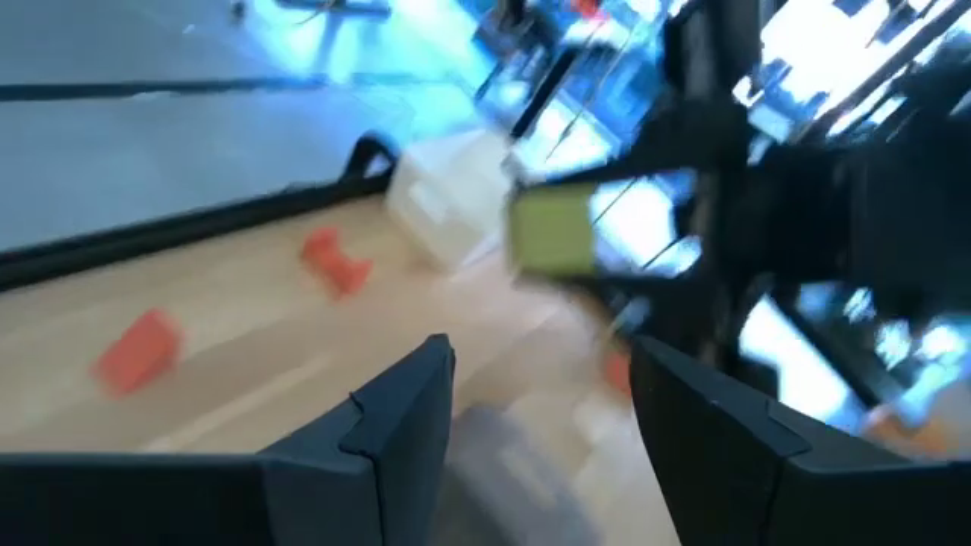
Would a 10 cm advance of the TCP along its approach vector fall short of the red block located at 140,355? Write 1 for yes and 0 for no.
1
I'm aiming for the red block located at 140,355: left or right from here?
left
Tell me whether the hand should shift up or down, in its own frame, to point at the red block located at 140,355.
down
